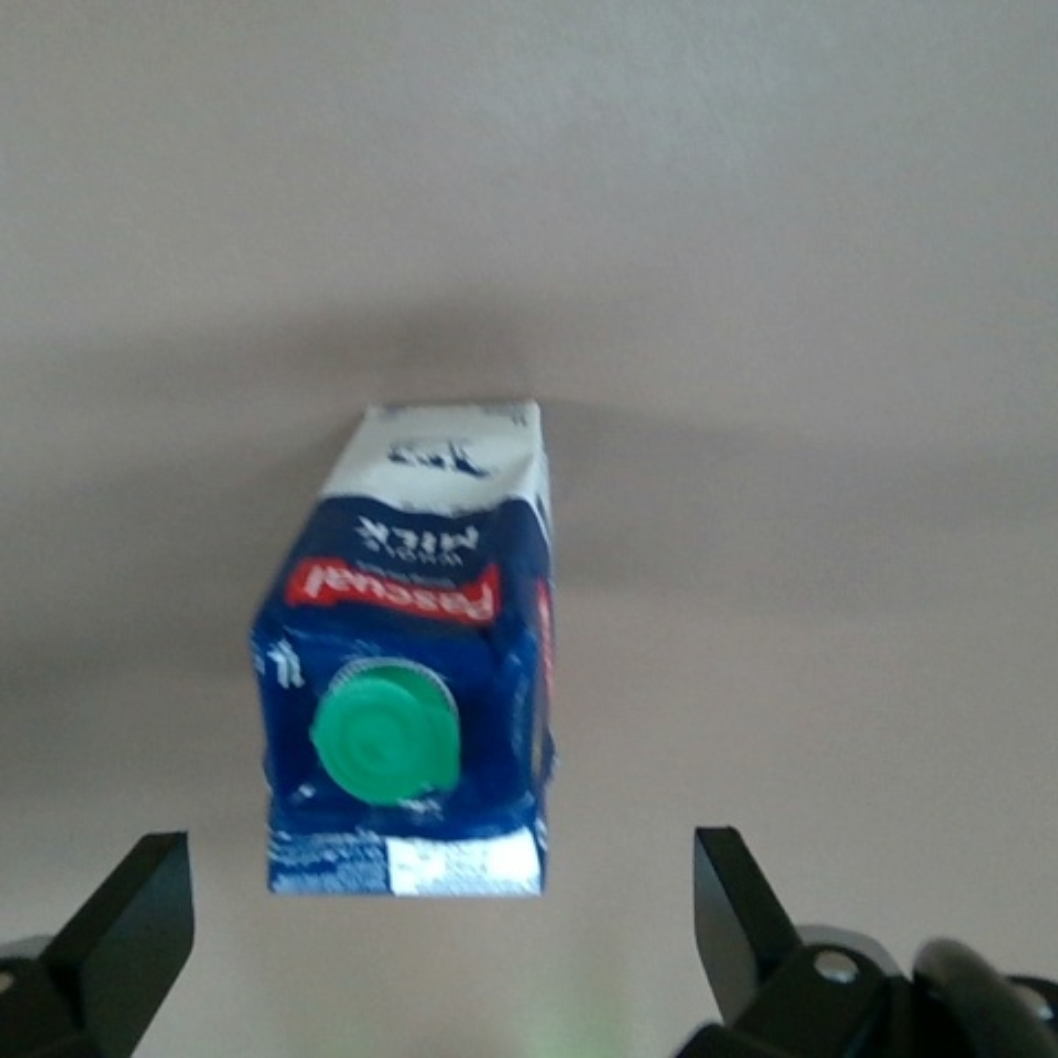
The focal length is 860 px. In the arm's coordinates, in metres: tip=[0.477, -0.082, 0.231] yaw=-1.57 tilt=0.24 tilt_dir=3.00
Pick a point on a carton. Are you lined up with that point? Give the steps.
Carton: pixel (411, 664)
Where the gripper would land: (454, 746)
Offset right in the picture ≈ -0.011 m
Offset up in the picture ≈ 0.014 m
Picture right, in the arm's axes = (cos(yaw), sin(yaw)) = (cos(-1.57), sin(-1.57)) = (0.001, -1.000)
Picture up, in the arm's axes = (-sin(yaw), cos(yaw)) = (1.000, 0.001)
Move = offset right × picture right + offset up × picture up = -0.011 × (0.001, -1.000) + 0.014 × (1.000, 0.001) = (0.014, 0.011) m
Goal = tip + move = (0.477, -0.082) + (0.014, 0.011) = (0.491, -0.071) m
Distance to move = √(0.014² + 0.011²) = 0.018 m
Lined up (within 0.02 m)? 0.018 < 0.02, so yes
